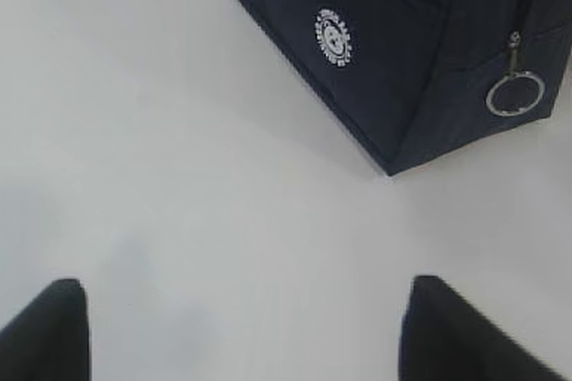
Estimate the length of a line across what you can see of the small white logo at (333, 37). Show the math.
True size ≈ 3.5 cm
Endpoints: (320, 10), (346, 63)
Apparent size = √((346 − 320)² + (63 − 10)²) = 59 px
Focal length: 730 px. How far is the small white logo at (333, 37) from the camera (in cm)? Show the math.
Depth = focal length × true size ÷ apparent size = 730 × 3.5 ÷ 59 = 43.3 cm
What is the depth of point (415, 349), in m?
0.108
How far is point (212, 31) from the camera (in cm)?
53.5
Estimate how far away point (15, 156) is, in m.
0.465
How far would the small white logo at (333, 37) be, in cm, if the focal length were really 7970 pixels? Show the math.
Depth = focal length × true size ÷ apparent size = 7970 × 3.5 ÷ 59 = 472.8 cm
